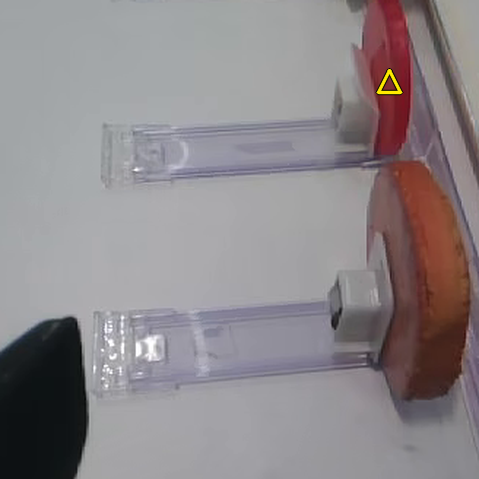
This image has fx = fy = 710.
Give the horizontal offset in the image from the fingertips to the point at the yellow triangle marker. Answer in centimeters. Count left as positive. -4.9
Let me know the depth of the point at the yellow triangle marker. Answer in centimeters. 34.3
